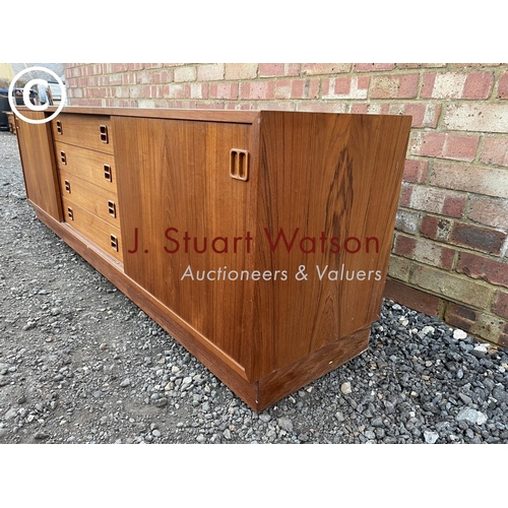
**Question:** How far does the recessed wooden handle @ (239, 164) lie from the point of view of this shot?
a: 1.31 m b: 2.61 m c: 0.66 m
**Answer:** a

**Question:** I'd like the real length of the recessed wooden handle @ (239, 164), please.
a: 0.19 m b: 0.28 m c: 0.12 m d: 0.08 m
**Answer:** d

